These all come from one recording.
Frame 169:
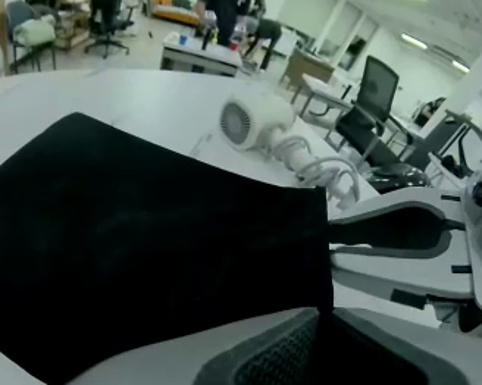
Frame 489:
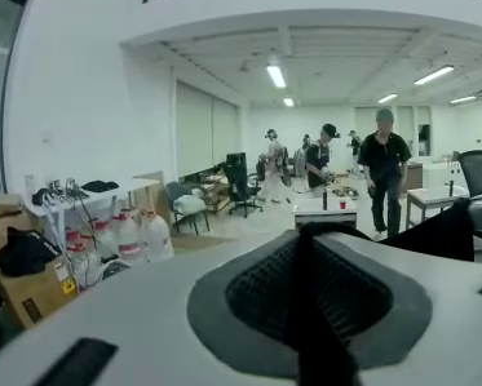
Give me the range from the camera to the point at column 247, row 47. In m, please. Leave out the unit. 2.435
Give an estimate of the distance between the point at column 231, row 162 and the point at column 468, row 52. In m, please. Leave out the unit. 4.708
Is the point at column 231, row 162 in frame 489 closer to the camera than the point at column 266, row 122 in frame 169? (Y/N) N.
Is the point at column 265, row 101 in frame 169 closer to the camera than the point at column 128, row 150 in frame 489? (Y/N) Y.
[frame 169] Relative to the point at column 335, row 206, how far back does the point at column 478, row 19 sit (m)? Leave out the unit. 1.288
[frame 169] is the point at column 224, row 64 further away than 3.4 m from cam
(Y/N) N.
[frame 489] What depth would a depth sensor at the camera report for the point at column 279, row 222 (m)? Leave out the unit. 3.277
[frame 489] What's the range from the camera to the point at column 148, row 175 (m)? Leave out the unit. 2.822
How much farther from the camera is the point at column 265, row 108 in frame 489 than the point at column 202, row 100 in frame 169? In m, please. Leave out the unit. 4.600
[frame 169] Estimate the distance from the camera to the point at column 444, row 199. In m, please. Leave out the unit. 0.124
